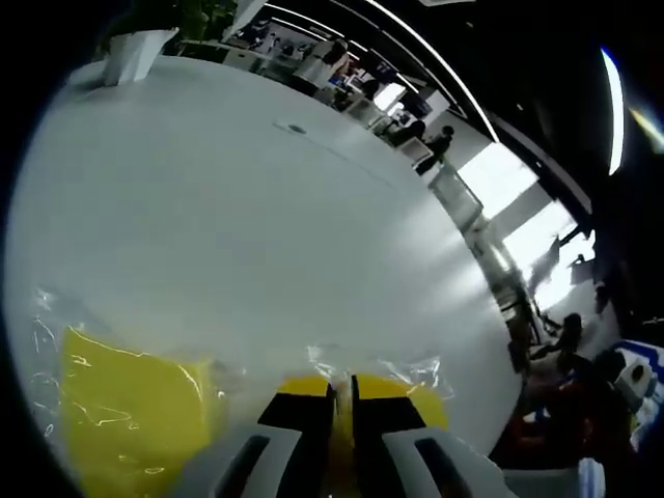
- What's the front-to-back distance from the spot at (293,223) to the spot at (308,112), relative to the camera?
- About 28.9 cm
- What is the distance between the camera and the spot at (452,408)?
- About 19.0 cm
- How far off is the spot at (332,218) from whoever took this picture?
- About 24.4 cm
